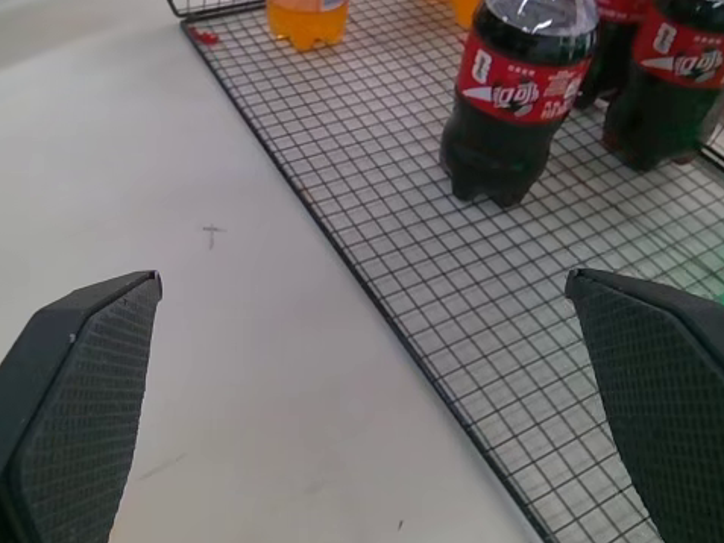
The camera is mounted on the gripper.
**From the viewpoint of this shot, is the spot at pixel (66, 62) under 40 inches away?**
Yes

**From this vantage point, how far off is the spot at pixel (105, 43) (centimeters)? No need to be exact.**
43 centimeters

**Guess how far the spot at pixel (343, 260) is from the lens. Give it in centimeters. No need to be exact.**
32 centimeters

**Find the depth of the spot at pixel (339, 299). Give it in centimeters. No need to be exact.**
30 centimeters

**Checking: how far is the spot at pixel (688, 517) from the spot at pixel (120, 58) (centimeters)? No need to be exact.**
44 centimeters

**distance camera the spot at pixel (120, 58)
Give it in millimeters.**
415 millimeters

